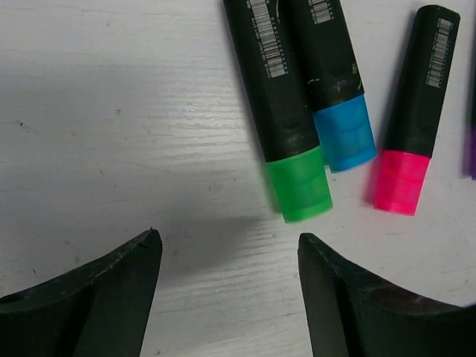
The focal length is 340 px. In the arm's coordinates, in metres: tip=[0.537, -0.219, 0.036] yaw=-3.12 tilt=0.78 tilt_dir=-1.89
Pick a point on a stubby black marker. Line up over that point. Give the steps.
Stubby black marker: at (314, 14)
Going straight down, the gripper lands at: (218, 230)
Offset right in the picture ~ 0.037 m
Offset up in the picture ~ 0.096 m
Picture right, in the arm's axes = (cos(yaw), sin(yaw)) = (cos(-3.12), sin(-3.12)) = (-1.000, -0.022)
Picture up, in the arm's axes = (-sin(yaw), cos(yaw)) = (0.022, -1.000)
Move = offset right * picture right + offset up * picture up = 0.037 * (-1.000, -0.022) + 0.096 * (0.022, -1.000) = (-0.035, -0.097) m
Target = tip + move = (0.537, -0.219) + (-0.035, -0.097) = (0.502, -0.316) m
Length of the move = sqrt((-0.035)**2 + (-0.097)**2) = 0.103 m
Lined up before the move (within 0.02 m)? 0.103 >= 0.02, so no
